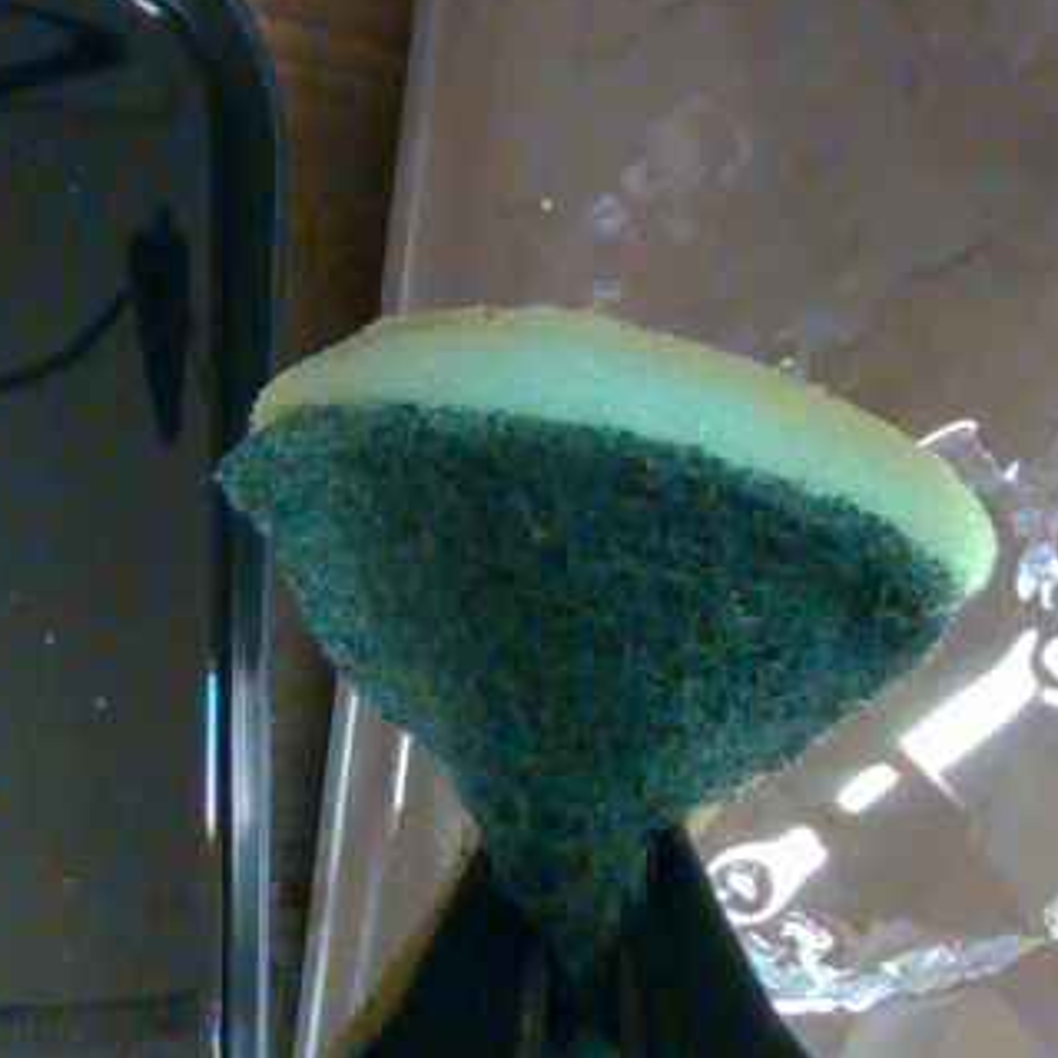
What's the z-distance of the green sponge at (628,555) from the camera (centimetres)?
I'd estimate 7.1 centimetres.

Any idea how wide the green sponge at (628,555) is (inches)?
1.7 inches wide.

